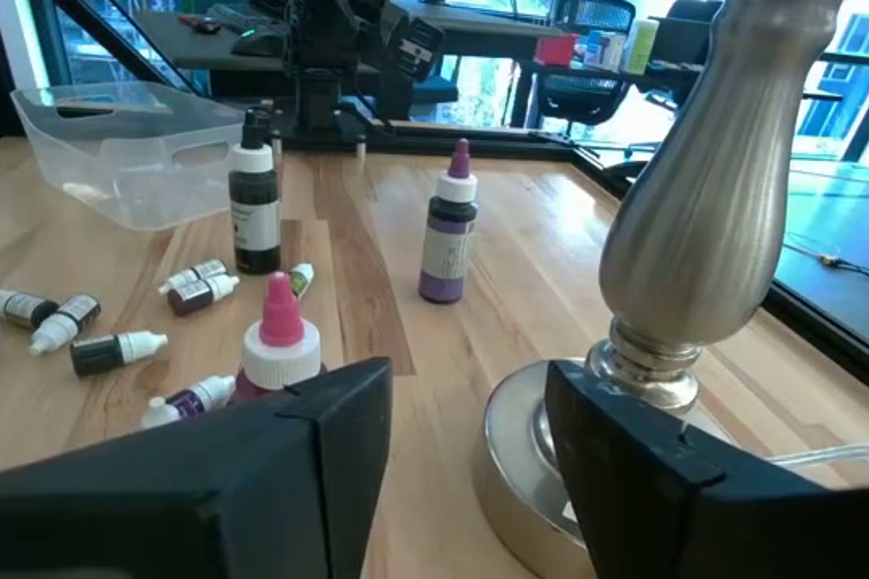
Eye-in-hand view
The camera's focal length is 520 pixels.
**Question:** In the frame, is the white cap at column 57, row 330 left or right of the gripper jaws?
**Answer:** Left.

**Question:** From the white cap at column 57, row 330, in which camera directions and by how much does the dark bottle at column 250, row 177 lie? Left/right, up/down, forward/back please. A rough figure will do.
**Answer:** Right: 9 cm / up: 10 cm / forward: 6 cm.

